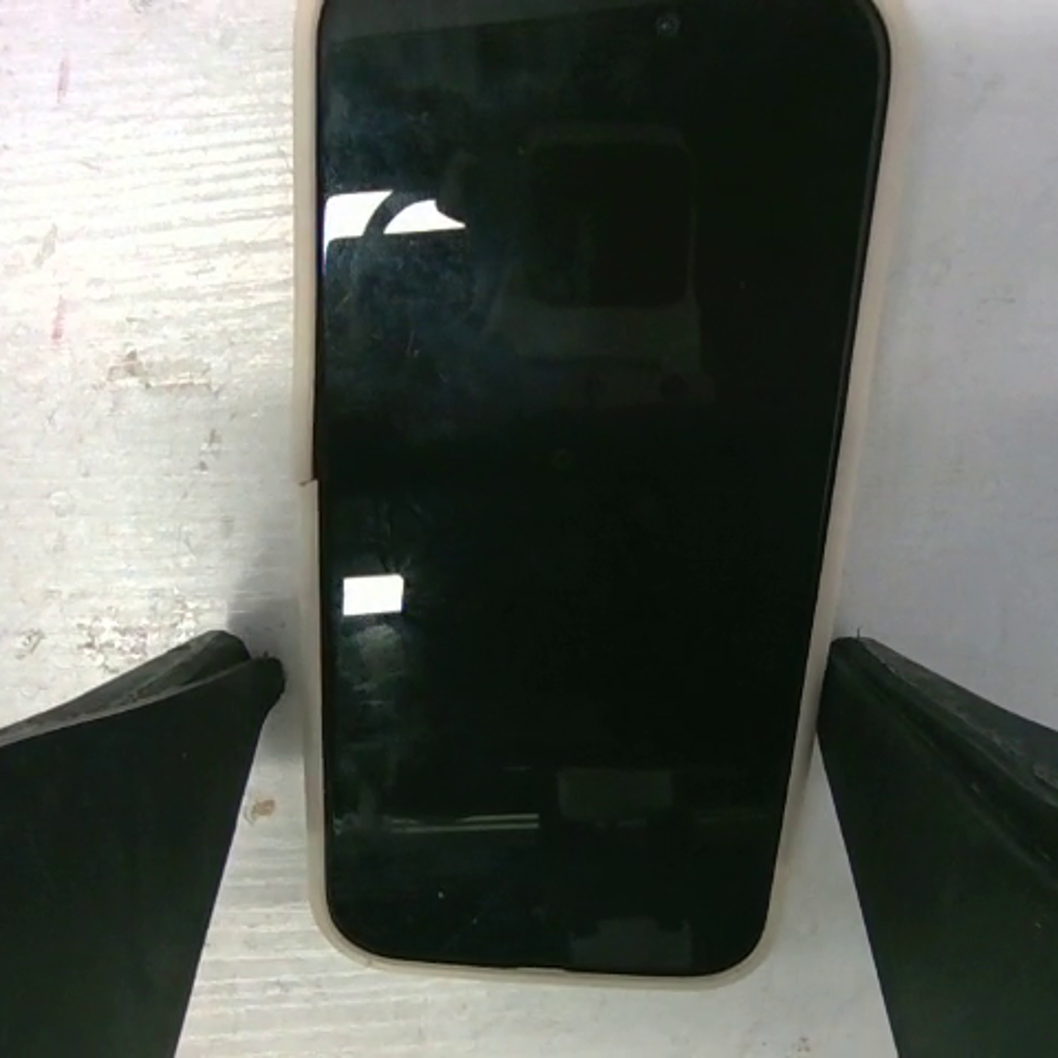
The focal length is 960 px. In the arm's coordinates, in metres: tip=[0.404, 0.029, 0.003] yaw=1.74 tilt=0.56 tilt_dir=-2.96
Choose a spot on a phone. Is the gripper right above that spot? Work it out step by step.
Phone: pixel (589, 164)
Going straight down, the gripper lands at: (533, 644)
Error right in the picture ≈ 0.007 m
Error up in the picture ≈ 0.070 m
Picture right, in the arm's axes = (cos(yaw), sin(yaw)) = (cos(1.74), sin(1.74)) = (-0.168, 0.986)
Picture up, in the arm's axes = (-sin(yaw), cos(yaw)) = (-0.986, -0.168)
Move = error right * picture right + error up * picture up = 0.007 * (-0.168, 0.986) + 0.070 * (-0.986, -0.168) = (-0.070, -0.005) m
Goal = tip + move = (0.404, 0.029) + (-0.070, -0.005) = (0.334, 0.024) m
Length of the move = sqrt((-0.070)^2 + (-0.005)^2) = 0.070 m
Lined up (within 0.02 m)? 0.070 >= 0.02, so no
